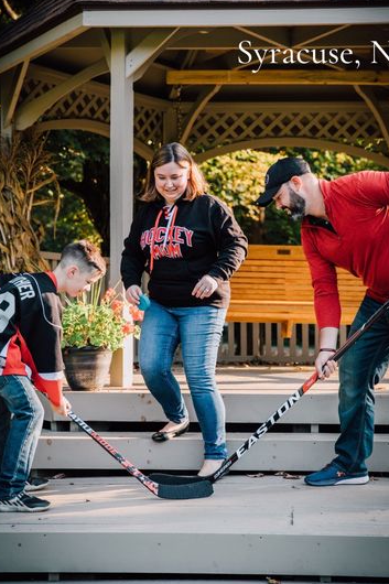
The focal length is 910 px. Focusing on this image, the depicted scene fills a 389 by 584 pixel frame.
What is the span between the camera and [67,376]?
18.6ft

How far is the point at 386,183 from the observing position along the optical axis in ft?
13.9

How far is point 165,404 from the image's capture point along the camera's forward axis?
5.16m

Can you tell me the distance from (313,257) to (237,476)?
1404 millimetres

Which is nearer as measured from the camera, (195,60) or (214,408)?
(214,408)

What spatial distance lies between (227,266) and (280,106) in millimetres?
4794

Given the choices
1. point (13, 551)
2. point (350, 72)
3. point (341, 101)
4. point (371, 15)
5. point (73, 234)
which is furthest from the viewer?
point (73, 234)

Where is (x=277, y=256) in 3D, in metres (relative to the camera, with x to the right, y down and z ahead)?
(0.78, -0.34, 8.58)

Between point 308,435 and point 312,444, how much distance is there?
192 millimetres

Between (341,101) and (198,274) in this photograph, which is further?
(341,101)

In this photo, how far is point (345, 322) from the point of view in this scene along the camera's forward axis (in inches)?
314

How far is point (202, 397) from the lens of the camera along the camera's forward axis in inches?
189

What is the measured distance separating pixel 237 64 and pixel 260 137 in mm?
1041

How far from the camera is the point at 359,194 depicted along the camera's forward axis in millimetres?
4314

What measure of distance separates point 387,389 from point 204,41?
300 centimetres

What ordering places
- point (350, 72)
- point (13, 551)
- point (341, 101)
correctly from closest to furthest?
point (13, 551), point (350, 72), point (341, 101)

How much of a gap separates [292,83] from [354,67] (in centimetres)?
106

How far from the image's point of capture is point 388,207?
4.37 meters

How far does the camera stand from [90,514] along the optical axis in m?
4.47

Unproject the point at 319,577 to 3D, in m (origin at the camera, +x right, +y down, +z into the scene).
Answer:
(0.57, 1.30, 4.19)

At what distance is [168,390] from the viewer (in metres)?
5.04

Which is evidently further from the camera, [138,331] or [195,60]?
[195,60]

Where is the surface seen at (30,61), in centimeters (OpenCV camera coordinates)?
(-139, -195, 761)
